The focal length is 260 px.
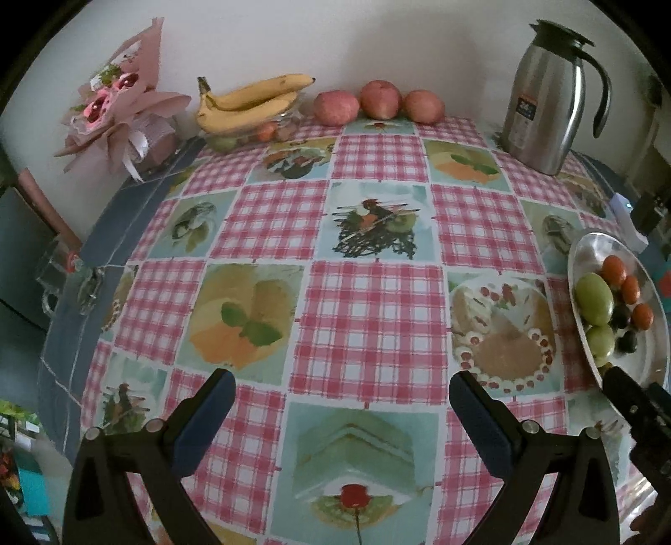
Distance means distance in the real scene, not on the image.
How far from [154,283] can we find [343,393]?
0.259 metres

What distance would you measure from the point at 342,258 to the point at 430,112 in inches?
12.88

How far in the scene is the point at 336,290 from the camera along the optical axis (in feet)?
0.749

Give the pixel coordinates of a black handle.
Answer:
(605, 87)

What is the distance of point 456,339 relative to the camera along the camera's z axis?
19.5cm

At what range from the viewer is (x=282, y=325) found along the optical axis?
217mm

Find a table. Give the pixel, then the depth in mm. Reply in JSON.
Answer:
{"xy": [369, 318], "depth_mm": 212}

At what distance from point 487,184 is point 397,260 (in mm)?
185

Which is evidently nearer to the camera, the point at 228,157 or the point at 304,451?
the point at 304,451

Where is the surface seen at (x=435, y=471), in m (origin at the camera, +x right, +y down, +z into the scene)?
(0.070, 0.128, 0.146)

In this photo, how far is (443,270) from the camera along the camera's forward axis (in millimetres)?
226

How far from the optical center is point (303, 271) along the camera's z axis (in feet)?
0.792

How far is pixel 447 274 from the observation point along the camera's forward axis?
0.223 m

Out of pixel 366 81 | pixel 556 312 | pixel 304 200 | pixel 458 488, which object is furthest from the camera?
pixel 366 81

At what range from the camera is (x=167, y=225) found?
12.16 inches

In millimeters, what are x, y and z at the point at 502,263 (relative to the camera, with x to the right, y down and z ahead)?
(165, -32, 222)

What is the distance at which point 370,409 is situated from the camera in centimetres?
17.7

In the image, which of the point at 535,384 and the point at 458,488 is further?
the point at 535,384

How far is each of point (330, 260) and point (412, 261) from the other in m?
0.078
